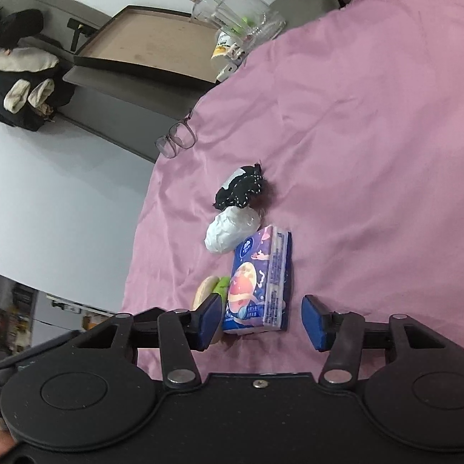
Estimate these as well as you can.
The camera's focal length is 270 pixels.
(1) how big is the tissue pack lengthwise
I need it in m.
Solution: approx. 0.073 m
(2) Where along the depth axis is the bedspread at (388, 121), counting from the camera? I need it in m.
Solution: approx. 0.151 m
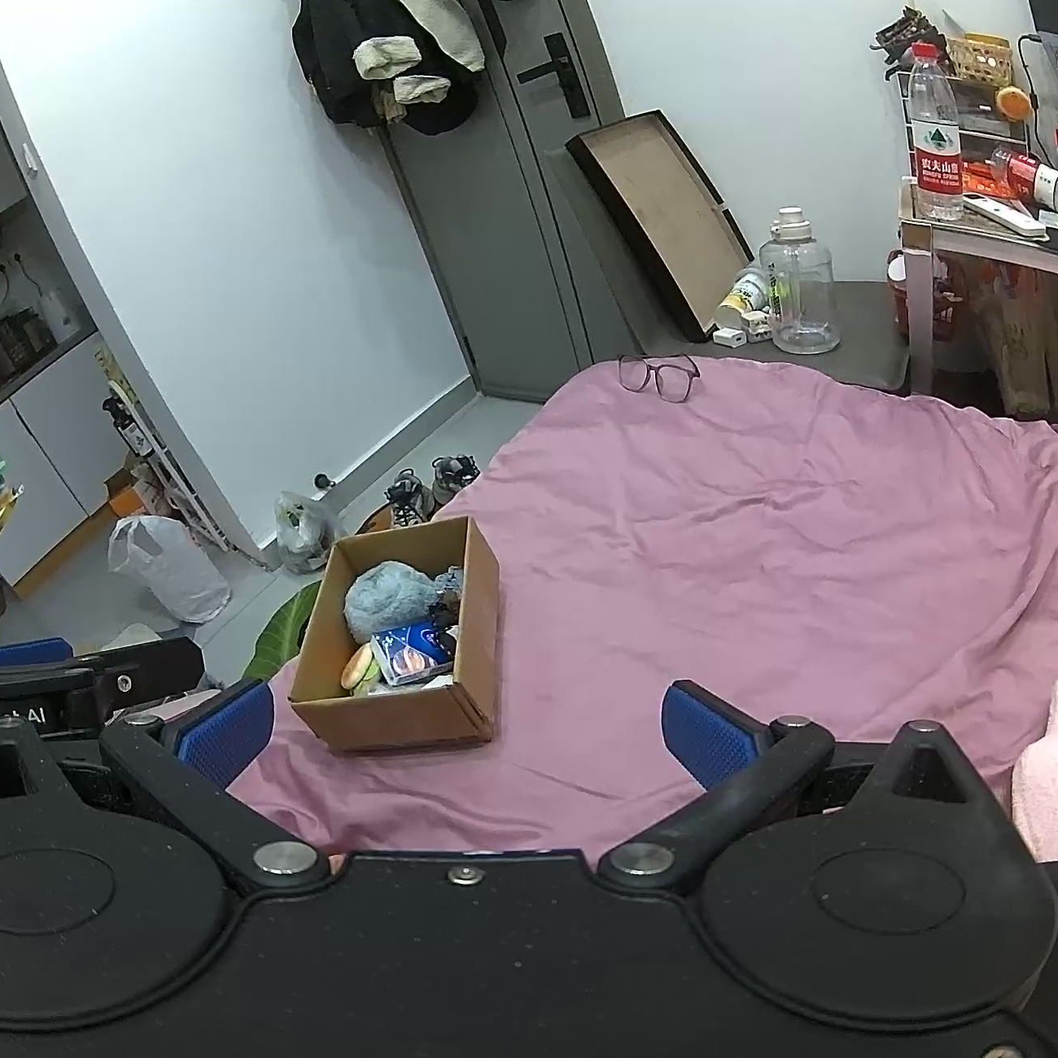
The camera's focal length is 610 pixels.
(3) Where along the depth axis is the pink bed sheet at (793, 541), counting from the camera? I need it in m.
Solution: approx. 0.527 m
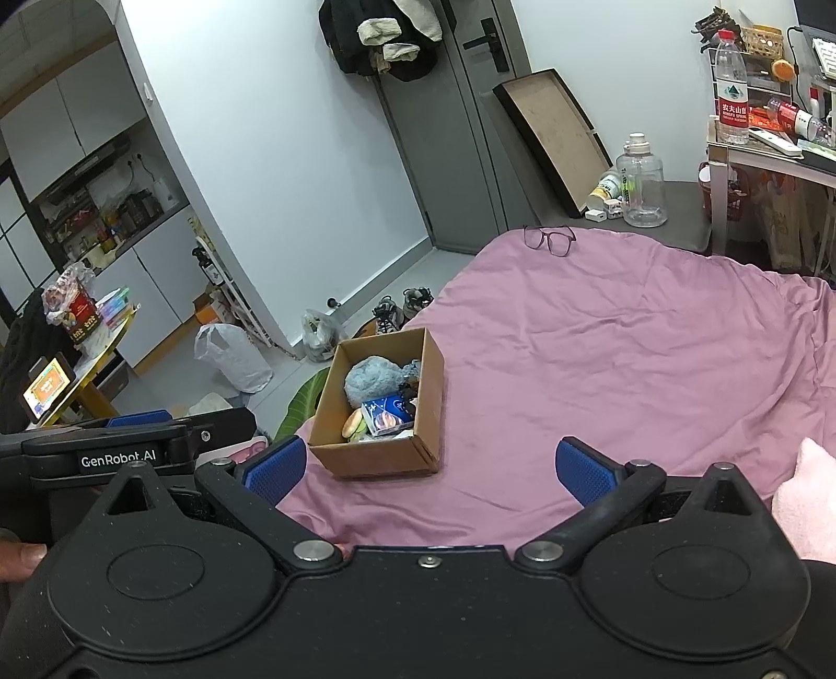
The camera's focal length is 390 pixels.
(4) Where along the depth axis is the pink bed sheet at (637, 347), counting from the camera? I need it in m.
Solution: approx. 0.530 m
